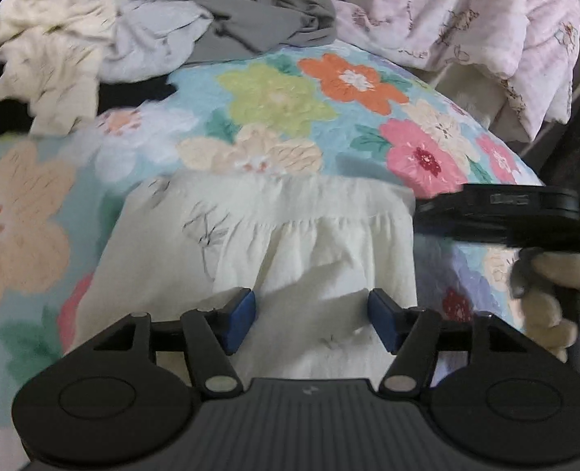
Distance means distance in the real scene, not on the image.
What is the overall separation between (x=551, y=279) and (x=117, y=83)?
423 mm

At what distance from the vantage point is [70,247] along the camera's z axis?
0.565 ft

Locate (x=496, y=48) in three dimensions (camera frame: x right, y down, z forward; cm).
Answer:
(42.3, -38.8, 43.2)

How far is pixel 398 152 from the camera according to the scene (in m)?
0.355

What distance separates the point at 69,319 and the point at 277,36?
0.465 m

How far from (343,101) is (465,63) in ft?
1.336

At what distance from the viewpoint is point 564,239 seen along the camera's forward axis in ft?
0.459

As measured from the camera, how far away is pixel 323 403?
5.6 cm

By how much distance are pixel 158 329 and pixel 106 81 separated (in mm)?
292

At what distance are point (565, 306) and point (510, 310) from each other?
0.166m

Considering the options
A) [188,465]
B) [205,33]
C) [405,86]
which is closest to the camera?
[188,465]

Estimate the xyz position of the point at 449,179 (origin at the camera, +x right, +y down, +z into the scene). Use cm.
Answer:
(21.7, -7.6, 37.1)

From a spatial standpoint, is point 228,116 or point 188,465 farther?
point 228,116

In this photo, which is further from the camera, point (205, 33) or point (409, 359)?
point (205, 33)

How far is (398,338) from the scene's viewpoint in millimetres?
104

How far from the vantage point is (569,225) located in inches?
4.95

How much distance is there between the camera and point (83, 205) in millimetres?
190

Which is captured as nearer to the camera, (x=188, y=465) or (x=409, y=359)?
(x=188, y=465)

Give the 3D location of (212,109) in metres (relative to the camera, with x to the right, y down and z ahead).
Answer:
(-0.084, -0.134, 0.299)

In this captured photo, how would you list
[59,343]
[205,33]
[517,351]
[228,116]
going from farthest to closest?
1. [205,33]
2. [228,116]
3. [59,343]
4. [517,351]

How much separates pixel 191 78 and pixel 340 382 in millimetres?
360

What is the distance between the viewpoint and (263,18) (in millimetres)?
396

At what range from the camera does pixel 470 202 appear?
0.163 m
